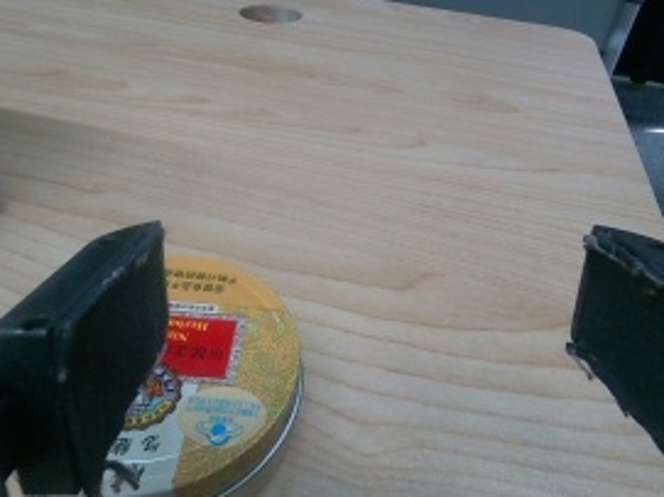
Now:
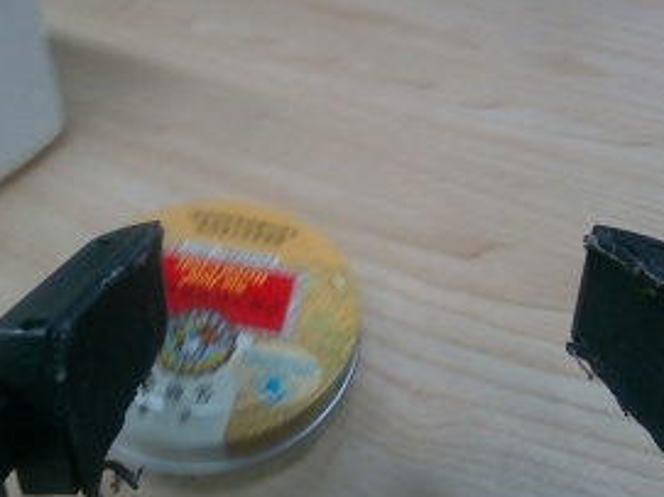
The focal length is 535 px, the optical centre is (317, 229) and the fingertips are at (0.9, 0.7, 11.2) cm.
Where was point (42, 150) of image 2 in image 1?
out of view
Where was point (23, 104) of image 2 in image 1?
out of view
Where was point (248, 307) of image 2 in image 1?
[191, 355]
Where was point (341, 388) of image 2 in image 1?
[287, 425]
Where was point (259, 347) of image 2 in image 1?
[204, 393]
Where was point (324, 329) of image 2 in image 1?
[266, 369]
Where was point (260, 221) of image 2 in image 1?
[199, 272]
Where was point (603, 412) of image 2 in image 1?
[540, 421]
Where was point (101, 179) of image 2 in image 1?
[38, 247]
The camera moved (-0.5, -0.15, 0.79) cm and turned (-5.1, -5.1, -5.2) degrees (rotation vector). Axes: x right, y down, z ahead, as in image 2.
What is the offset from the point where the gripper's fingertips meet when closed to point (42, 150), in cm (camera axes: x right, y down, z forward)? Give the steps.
Same point in image 1: out of view, so can't triangulate
Estimated depth ≈ 19.7 cm
Right of the camera = (x - centre x) × depth / focal length = (42 - 317) × 19.7 / 535 = -10.1 cm
Down from the camera = (y - centre y) × depth / focal length = (150 - 229) × 19.7 / 535 = -2.9 cm
From the fingertips = (right, down, depth) - fingertips = (-10.1, -2.9, 19.7) - (0.9, 0.7, 11.2) = (-11.0, -3.6, 8.5) cm
Between the fingers? no
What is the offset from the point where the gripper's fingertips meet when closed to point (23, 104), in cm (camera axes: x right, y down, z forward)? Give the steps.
Same point in image 1: out of view, so can't triangulate
Estimated depth ≈ 17.5 cm
Right of the camera = (x - centre x) × depth / focal length = (23 - 317) × 17.5 / 535 = -9.6 cm
Down from the camera = (y - centre y) × depth / focal length = (104 - 229) × 17.5 / 535 = -4.1 cm
From the fingertips = (right, down, depth) - fingertips = (-9.6, -4.1, 17.5) - (0.9, 0.7, 11.2) = (-10.5, -4.8, 6.3) cm
Between the fingers? no
